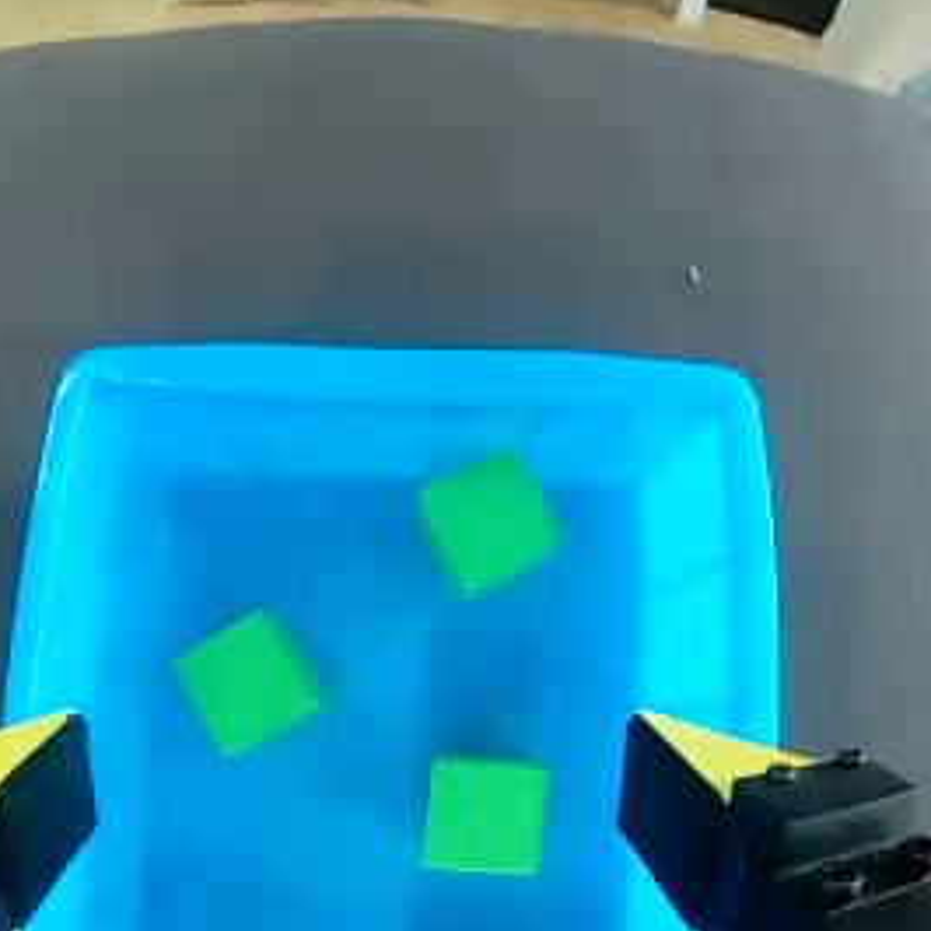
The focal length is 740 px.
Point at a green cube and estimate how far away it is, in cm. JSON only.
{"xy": [246, 680], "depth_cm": 19.0}
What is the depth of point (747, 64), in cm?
27.6
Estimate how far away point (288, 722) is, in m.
0.188
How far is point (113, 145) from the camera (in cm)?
28.3
